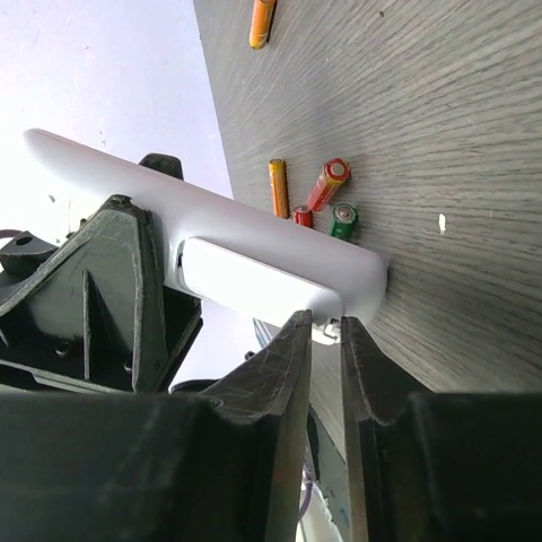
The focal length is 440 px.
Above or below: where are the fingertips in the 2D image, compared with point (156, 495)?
above
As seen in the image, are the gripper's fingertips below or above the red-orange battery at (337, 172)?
below
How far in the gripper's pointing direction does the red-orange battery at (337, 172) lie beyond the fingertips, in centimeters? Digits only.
6.2
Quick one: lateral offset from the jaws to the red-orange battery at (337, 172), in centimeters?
right by 0.4
